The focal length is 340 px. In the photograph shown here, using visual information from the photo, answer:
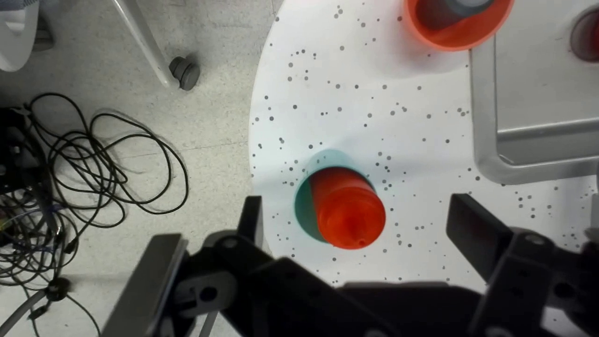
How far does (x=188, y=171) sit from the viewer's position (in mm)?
870

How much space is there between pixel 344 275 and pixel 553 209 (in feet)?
0.53

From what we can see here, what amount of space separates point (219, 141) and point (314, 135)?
63.0cm

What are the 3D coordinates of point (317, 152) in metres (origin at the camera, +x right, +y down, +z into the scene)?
(0.014, -0.012, 0.252)

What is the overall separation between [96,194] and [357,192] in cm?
93.1

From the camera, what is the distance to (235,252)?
10.6 cm

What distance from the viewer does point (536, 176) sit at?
0.24 meters

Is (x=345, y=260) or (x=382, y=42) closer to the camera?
(x=382, y=42)

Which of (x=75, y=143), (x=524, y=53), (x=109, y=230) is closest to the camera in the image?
(x=524, y=53)

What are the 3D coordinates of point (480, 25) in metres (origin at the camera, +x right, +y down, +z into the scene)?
(0.100, -0.079, 0.190)

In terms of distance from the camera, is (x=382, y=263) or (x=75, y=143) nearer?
(x=382, y=263)

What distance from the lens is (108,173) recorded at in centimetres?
88.5

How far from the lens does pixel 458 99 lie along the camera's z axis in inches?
9.29

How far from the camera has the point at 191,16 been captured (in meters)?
0.78

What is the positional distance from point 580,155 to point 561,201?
0.03 m

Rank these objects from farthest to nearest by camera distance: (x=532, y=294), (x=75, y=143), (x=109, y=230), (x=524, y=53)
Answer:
(x=109, y=230), (x=75, y=143), (x=524, y=53), (x=532, y=294)

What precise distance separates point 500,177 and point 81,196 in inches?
38.77

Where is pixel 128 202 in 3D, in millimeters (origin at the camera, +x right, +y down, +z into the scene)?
(-449, 89, 905)

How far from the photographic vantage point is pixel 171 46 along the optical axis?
796mm

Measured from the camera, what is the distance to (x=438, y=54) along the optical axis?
0.754 feet

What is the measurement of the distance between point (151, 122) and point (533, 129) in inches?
31.10

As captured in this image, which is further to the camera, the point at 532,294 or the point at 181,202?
the point at 181,202

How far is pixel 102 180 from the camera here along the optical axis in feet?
2.92
